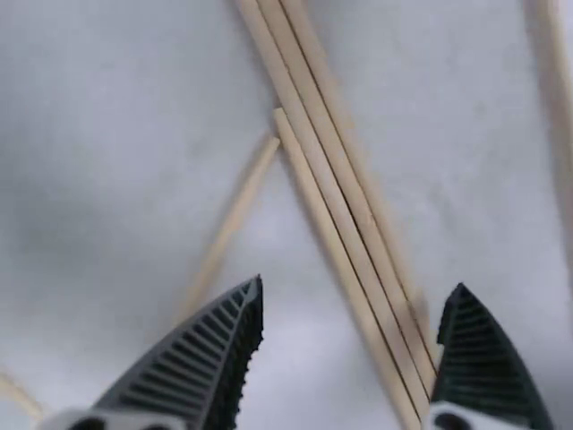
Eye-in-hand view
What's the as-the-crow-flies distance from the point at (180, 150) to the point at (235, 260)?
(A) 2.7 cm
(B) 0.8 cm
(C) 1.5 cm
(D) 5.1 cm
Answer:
D
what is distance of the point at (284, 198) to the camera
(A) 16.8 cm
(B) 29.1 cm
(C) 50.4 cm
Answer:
A
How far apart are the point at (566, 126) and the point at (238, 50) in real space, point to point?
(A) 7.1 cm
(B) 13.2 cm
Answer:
B
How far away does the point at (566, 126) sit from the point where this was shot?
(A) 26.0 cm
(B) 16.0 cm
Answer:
B
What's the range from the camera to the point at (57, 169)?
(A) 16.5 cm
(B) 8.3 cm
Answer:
A
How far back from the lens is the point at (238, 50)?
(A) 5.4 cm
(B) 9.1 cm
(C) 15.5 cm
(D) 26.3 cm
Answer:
C
